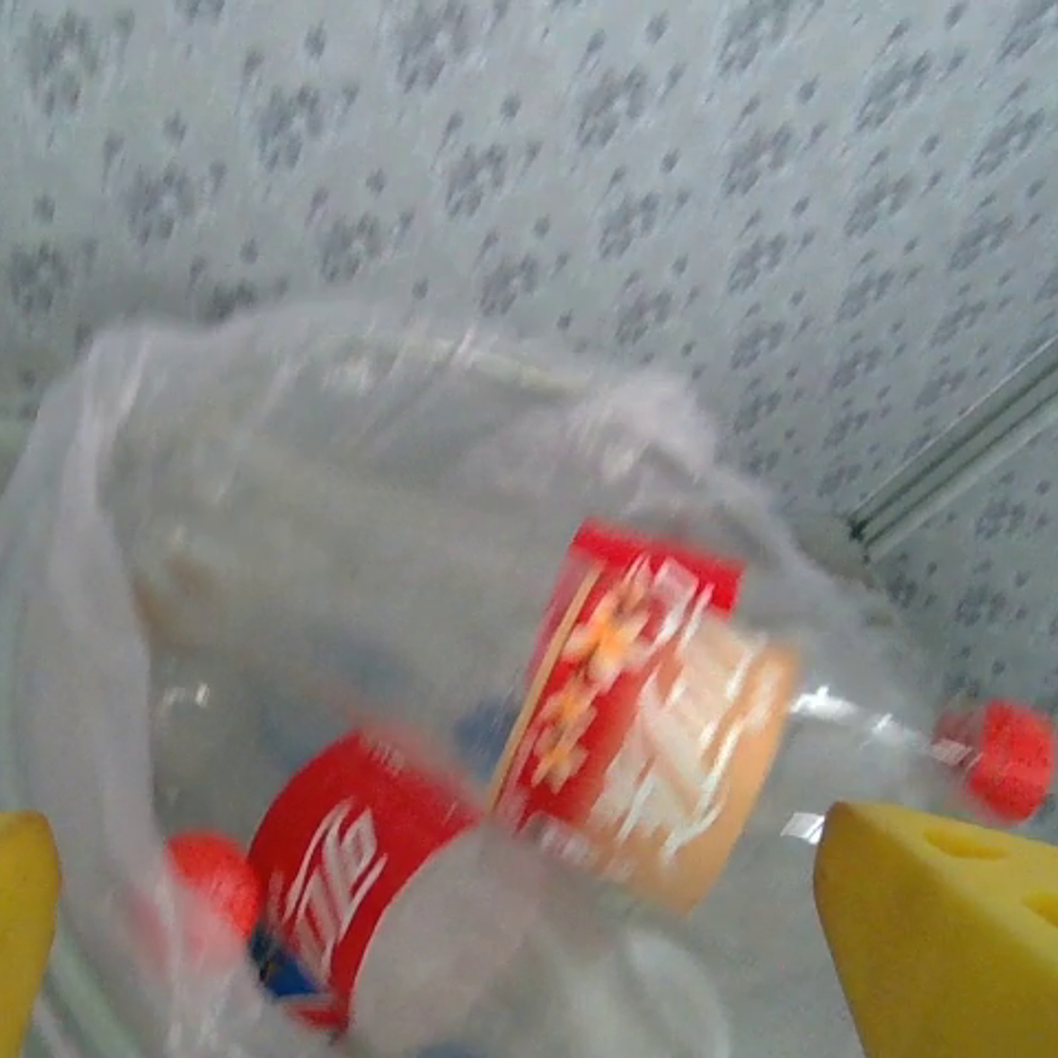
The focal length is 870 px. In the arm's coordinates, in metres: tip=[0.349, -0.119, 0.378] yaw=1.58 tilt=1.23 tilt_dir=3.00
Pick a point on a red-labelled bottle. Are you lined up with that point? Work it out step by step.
Red-labelled bottle: at (655, 726)
Going straight down, the gripper lands at: (218, 1056)
Gap right in the picture ≈ 0.061 m
Gap up in the picture ≈ 0.048 m
Picture right, in the arm's axes = (cos(yaw), sin(yaw)) = (cos(1.58), sin(1.58)) = (-0.009, 1.000)
Picture up, in the arm's axes = (-sin(yaw), cos(yaw)) = (-1.000, -0.009)
Move = gap right × picture right + gap up × picture up = 0.061 × (-0.009, 1.000) + 0.048 × (-1.000, -0.009) = (-0.049, 0.061) m
Goal = tip + move = (0.349, -0.119) + (-0.049, 0.061) = (0.300, -0.058) m
Length of the move = √((-0.049)² + 0.061²) = 0.078 m
Lined up (within 0.02 m)? 0.078 ≥ 0.02, so no
